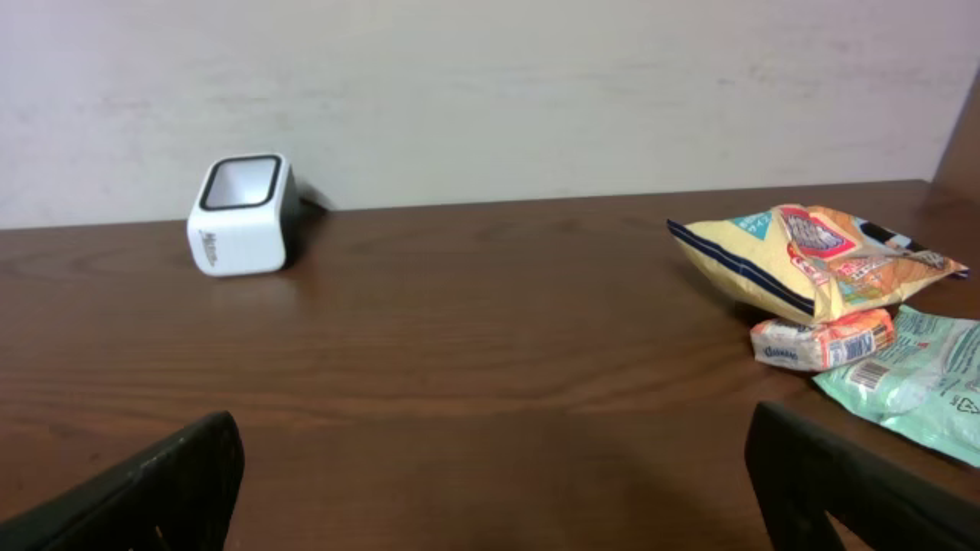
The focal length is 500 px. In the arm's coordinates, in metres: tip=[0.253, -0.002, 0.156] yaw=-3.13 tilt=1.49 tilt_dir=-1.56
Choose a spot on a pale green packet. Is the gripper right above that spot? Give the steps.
Pale green packet: pixel (910, 387)
Where the gripper would land: below the image
Gap right in the image ≈ 0.247 m
Gap up in the image ≈ 0.162 m
Image right, in the arm's axes = (cos(yaw), sin(yaw)) = (cos(-3.13), sin(-3.13)) = (-1.000, -0.012)
Image up, in the arm's axes = (-sin(yaw), cos(yaw)) = (0.012, -1.000)
Move = gap right × image right + gap up × image up = 0.247 × (-1.000, -0.012) + 0.162 × (0.012, -1.000) = (-0.245, -0.165) m
Goal = tip + move = (0.253, -0.002) + (-0.245, -0.165) = (0.008, -0.167) m
Length of the move = √((-0.245)² + (-0.165)²) = 0.295 m
Lined up (within 0.02 m)? 0.295 ≥ 0.02, so no
